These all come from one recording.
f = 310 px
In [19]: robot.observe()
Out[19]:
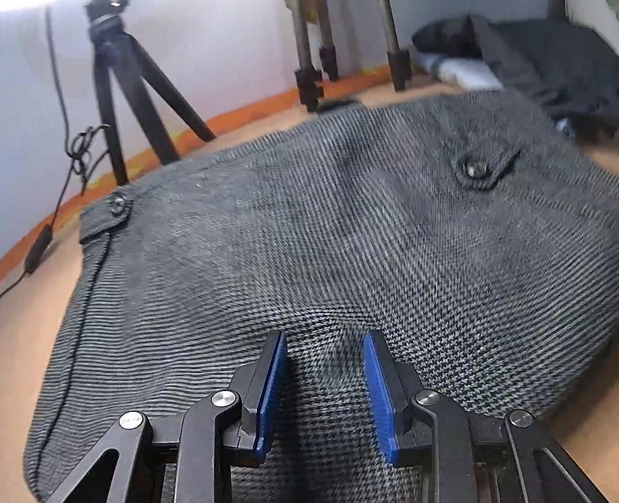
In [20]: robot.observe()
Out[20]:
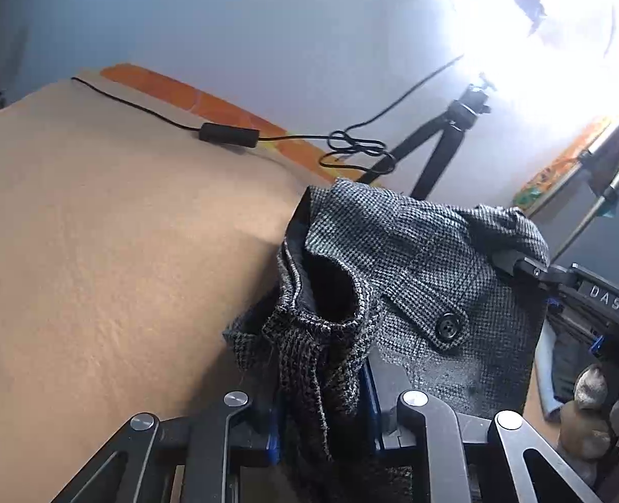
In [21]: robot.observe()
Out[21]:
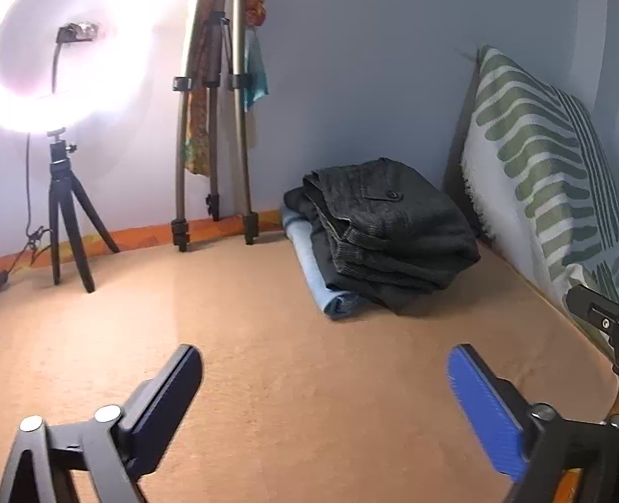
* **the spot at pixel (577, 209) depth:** 493 mm.
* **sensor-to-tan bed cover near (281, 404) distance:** 269 mm.
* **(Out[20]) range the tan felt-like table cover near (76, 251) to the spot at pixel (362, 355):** 199 mm.
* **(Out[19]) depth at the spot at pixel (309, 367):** 119 mm.
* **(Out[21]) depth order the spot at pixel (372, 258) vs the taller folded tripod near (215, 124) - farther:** The taller folded tripod near (215, 124).
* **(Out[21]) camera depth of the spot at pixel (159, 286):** 388 mm.
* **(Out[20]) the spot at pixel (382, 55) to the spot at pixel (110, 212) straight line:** 361 mm.
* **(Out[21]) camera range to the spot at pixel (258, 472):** 209 mm.
